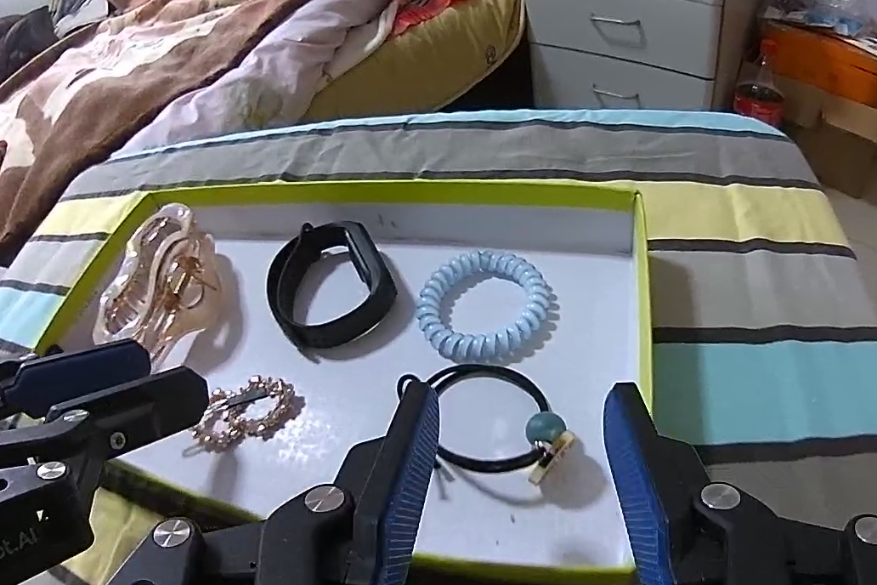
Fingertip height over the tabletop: 47 millimetres
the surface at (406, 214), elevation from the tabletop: 16 millimetres
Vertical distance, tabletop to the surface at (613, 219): 18 millimetres
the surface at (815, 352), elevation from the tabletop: 0 millimetres
